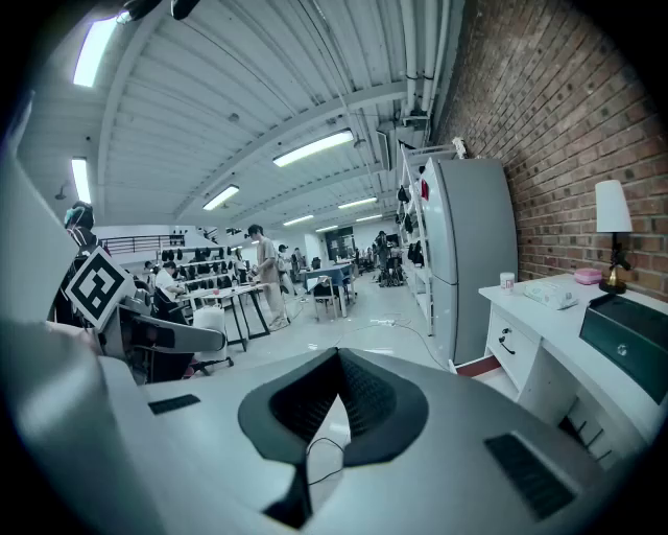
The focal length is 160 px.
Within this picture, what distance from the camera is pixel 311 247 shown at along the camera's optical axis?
4518mm

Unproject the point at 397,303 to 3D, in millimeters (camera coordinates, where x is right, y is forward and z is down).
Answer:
(1082, 2717, 626)

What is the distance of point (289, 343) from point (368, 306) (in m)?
1.557

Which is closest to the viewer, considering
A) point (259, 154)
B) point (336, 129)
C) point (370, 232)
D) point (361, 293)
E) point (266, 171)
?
point (336, 129)

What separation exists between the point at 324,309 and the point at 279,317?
91.7 centimetres

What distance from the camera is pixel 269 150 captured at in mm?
2284

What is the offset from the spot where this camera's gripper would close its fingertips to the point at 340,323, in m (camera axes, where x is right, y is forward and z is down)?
(0.059, 2.256, 0.790)

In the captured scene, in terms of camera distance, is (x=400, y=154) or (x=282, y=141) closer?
(x=282, y=141)

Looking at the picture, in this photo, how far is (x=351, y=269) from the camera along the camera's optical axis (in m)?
3.068

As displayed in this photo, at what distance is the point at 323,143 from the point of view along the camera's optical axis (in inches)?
76.89

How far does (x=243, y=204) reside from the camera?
409.4cm

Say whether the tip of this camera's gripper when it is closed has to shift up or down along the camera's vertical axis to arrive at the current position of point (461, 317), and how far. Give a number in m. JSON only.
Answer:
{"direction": "down", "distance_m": 0.294}

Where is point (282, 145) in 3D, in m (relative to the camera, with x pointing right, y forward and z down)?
(-0.951, 2.231, -2.129)

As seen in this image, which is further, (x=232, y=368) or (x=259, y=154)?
(x=259, y=154)

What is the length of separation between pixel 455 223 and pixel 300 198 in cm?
423.7

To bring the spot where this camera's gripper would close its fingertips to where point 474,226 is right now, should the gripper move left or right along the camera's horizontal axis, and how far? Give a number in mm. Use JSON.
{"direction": "right", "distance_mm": 922}

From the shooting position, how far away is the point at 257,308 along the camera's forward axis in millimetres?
2171

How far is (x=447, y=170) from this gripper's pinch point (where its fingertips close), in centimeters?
126.9

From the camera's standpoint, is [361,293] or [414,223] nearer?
[414,223]

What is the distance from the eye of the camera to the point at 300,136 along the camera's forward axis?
2.100 meters

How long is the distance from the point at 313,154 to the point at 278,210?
2.286m

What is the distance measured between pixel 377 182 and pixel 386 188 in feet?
2.004

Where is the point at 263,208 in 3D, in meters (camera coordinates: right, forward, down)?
(-2.220, 4.309, -1.821)

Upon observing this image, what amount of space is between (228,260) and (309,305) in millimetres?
3234

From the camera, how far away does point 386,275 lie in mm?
4253

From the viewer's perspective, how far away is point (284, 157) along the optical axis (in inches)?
83.13

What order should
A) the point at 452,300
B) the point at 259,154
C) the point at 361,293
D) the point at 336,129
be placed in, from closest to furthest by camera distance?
the point at 452,300 < the point at 336,129 < the point at 259,154 < the point at 361,293
